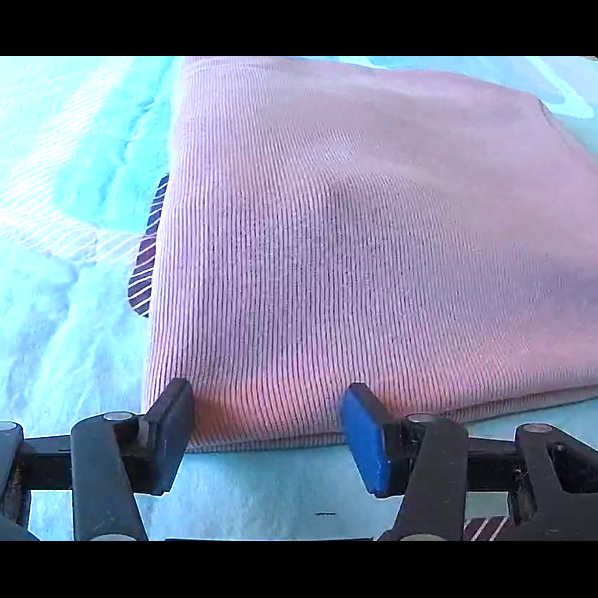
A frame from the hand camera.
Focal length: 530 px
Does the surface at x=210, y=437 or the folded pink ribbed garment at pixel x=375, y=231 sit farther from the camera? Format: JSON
{"value": "folded pink ribbed garment at pixel x=375, y=231"}
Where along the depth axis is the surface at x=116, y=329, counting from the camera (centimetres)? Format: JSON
{"value_cm": 18.3}
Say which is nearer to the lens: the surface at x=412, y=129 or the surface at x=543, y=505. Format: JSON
{"value": "surface at x=543, y=505"}
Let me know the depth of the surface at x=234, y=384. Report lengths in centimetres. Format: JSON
{"value_cm": 15.4}
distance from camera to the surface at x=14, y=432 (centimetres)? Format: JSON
{"value_cm": 8.9}
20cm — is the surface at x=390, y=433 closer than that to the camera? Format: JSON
{"value": true}
